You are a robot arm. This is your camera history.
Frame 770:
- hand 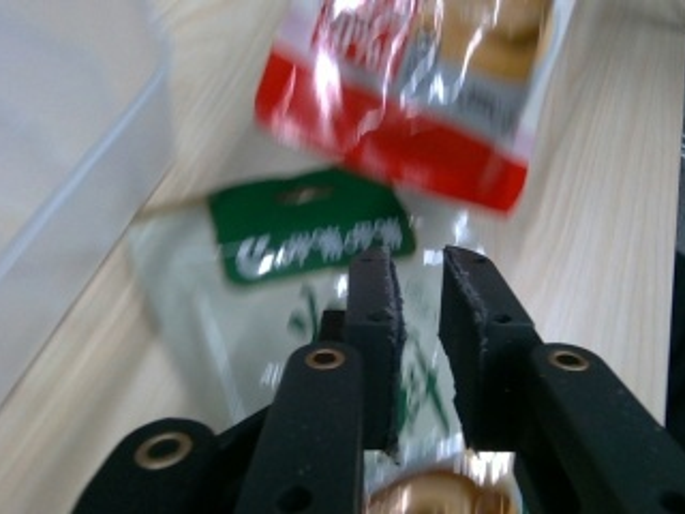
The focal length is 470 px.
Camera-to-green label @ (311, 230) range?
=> 174 millimeters
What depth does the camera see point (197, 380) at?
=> 153 millimeters
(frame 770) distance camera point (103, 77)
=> 207 millimeters
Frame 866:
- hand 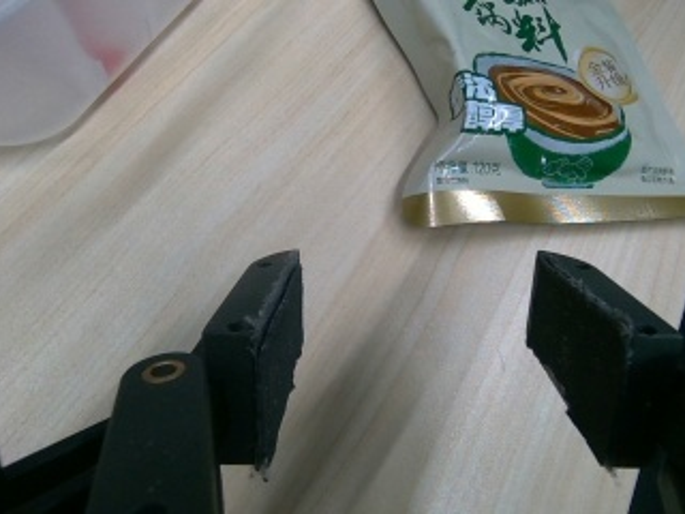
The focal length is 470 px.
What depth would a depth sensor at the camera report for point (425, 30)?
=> 158 millimeters
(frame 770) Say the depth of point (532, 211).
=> 200 millimeters
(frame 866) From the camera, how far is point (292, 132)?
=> 160 millimeters
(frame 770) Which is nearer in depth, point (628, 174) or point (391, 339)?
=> point (391, 339)
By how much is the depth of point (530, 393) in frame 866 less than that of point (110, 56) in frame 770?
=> 74 millimeters
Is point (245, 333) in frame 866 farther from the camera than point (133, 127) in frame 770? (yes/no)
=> no
